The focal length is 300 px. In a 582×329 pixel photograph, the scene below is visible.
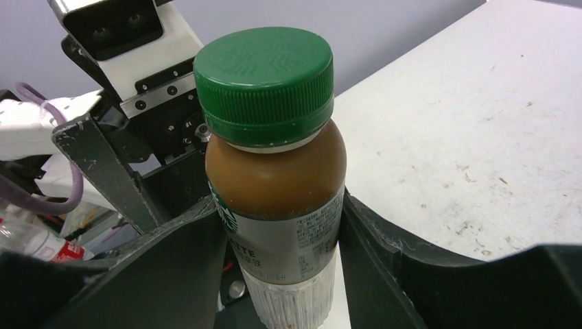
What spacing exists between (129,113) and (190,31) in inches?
2.33

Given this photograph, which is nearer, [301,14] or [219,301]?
[219,301]

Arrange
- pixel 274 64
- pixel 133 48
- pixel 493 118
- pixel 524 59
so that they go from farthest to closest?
pixel 524 59, pixel 493 118, pixel 133 48, pixel 274 64

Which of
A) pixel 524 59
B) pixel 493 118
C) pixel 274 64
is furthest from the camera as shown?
pixel 524 59

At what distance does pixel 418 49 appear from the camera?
0.68 metres

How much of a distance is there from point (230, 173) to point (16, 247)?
78.5 centimetres

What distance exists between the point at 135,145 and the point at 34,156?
33.0 centimetres

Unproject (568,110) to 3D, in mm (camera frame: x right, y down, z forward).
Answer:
(410, -78, 431)

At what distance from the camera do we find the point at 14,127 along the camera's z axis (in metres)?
0.33

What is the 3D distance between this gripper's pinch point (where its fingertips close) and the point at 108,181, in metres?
0.09

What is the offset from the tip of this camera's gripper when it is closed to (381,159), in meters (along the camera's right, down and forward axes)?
(0.168, -0.027, 0.383)

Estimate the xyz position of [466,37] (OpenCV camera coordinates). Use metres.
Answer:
(0.384, -0.274, 0.636)

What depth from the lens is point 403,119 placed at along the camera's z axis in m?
0.57

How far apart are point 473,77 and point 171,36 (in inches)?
22.71

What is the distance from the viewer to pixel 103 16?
5.58 inches

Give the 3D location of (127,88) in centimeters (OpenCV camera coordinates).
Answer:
(-9.2, -4.3, 16.9)

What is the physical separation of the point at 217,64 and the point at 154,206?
0.12 metres

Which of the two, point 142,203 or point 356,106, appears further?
point 356,106

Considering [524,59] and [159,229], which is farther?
[524,59]

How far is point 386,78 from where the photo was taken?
2.204 ft

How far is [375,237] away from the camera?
89mm

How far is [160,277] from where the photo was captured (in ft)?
0.22

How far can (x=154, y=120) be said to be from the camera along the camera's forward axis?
182 mm

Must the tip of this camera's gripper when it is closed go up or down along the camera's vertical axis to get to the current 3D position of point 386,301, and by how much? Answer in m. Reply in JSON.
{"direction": "down", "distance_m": 0.017}

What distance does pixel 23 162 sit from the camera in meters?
0.39

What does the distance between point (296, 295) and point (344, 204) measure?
0.04 metres

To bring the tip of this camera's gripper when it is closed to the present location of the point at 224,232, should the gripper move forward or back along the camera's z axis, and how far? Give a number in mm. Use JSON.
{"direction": "back", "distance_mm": 19}
